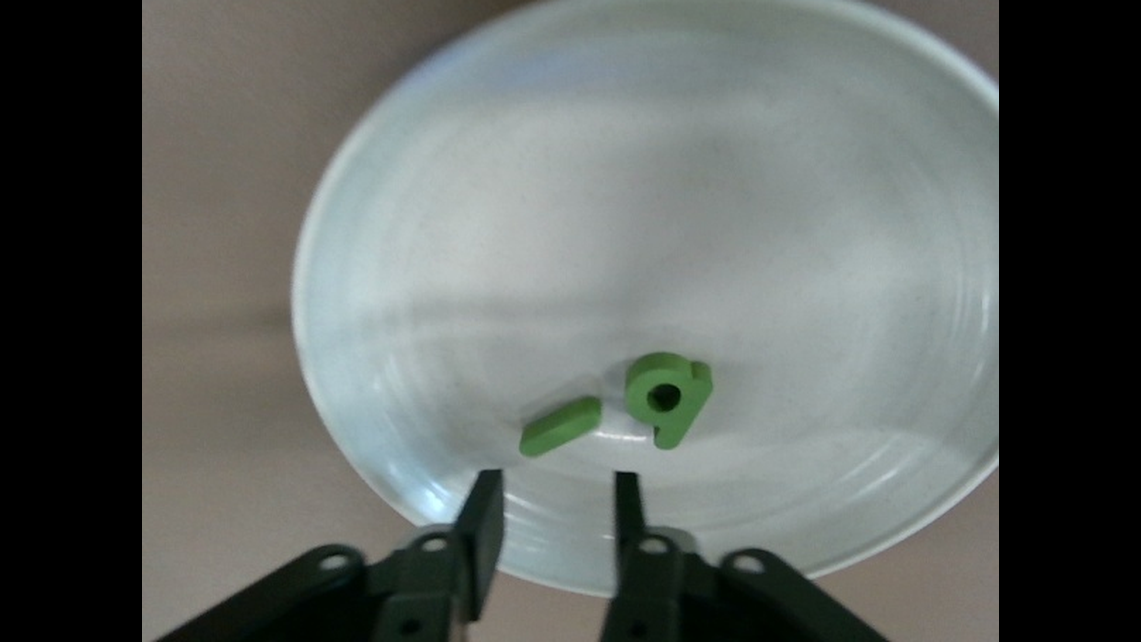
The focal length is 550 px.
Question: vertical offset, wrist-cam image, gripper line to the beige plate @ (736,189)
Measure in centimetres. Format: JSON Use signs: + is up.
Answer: {"up_cm": 9.1}

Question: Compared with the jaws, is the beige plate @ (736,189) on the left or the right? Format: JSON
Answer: {"value": "right"}

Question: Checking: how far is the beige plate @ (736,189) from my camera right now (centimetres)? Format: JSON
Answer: {"value_cm": 13.8}

